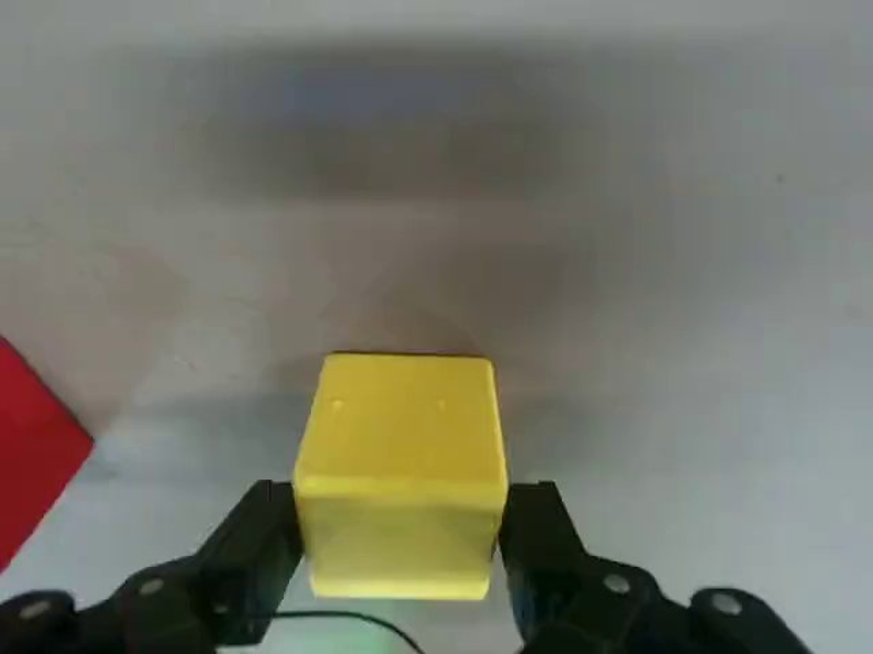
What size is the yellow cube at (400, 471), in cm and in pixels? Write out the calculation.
Physical size ≈ 6.4 cm
Edge pixels: (397, 597), (403, 355)
Size in the image = √((403 − 397)² + (597 − 355)²) = 242 px
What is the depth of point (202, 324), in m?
0.151
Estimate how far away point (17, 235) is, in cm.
13.5
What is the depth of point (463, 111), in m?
0.118
